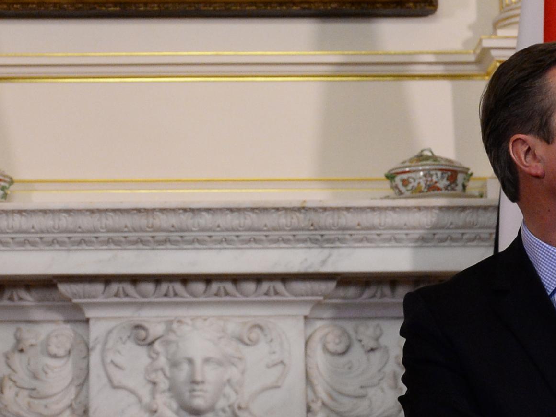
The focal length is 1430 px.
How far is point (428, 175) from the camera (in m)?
3.947
